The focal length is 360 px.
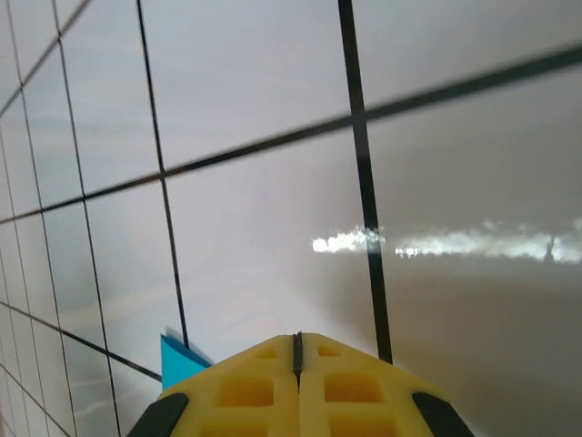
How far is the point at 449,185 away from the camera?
79 mm

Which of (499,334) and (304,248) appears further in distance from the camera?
(304,248)

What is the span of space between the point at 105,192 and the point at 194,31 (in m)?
0.112

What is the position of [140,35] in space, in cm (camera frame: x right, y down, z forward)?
(-6.6, -8.2, 15.7)

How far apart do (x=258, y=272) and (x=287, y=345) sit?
44mm

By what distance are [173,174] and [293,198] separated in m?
0.068

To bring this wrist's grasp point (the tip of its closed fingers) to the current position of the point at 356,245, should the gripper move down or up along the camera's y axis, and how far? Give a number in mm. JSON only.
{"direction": "up", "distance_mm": 28}

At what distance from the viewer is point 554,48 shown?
0.064m

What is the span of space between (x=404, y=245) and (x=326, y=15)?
0.207 feet

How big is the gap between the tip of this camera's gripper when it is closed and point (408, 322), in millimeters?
29

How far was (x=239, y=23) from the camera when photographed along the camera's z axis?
0.115 m

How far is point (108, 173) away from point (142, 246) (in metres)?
0.049

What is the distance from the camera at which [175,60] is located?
0.462 ft

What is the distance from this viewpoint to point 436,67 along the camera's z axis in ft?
0.254

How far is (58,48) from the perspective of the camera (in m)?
0.223

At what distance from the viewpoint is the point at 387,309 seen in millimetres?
93

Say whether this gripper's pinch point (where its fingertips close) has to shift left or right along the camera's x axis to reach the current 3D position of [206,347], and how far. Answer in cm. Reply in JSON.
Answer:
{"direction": "left", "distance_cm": 3.7}

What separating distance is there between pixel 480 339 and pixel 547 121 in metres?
0.046

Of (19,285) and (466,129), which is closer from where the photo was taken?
(466,129)

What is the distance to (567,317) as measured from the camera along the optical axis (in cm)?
6.7

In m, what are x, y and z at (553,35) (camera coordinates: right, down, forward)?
(0.047, -0.034, 0.064)

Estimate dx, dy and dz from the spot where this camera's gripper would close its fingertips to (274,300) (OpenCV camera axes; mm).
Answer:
(-8, -8, 27)

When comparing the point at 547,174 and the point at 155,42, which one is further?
the point at 155,42

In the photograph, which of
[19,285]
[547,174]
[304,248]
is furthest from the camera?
[19,285]

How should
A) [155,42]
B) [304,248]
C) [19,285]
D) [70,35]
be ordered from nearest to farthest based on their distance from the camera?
[304,248], [155,42], [70,35], [19,285]

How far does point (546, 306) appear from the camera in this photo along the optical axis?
6.9 cm

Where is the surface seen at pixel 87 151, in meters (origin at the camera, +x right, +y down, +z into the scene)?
(-0.120, -0.042, 0.211)
